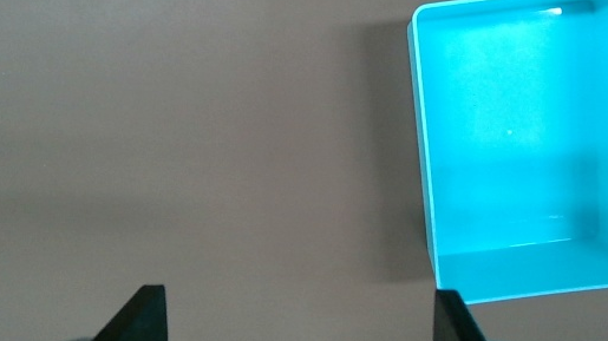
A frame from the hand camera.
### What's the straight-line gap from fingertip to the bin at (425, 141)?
348 millimeters.

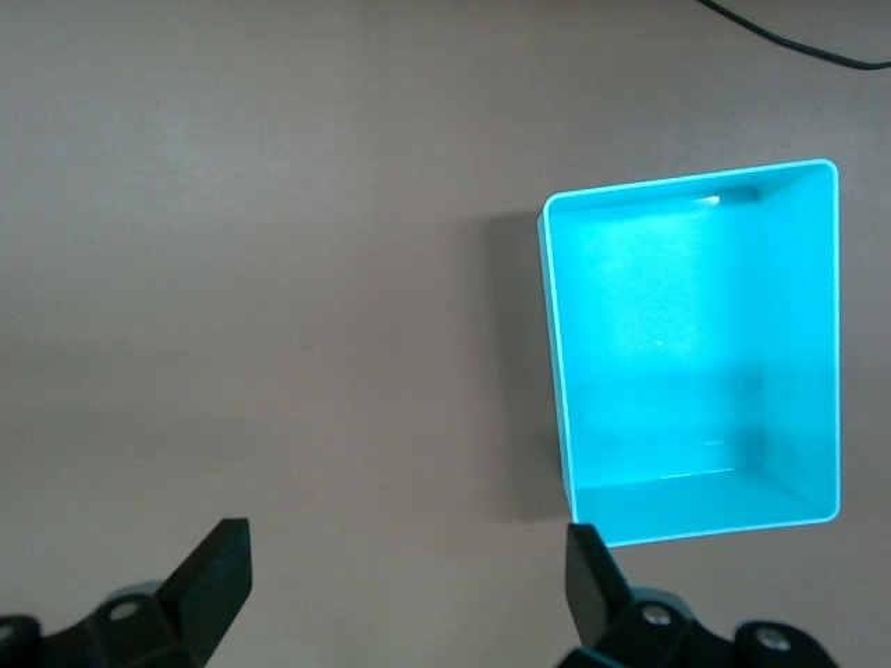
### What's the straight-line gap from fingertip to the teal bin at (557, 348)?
348 millimeters.

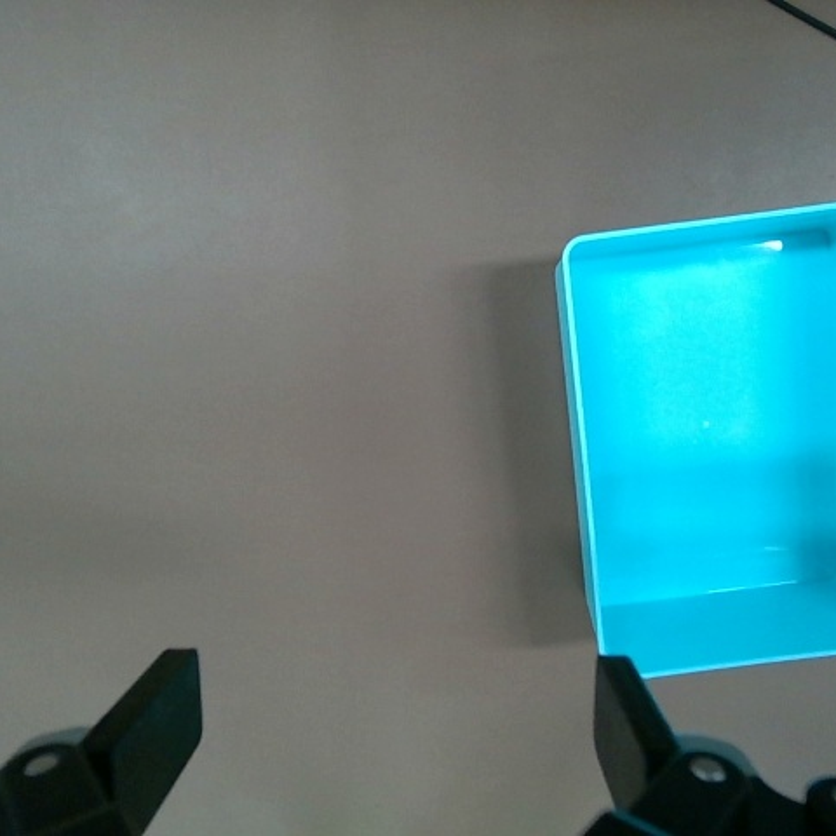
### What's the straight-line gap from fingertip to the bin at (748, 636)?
442 millimeters.

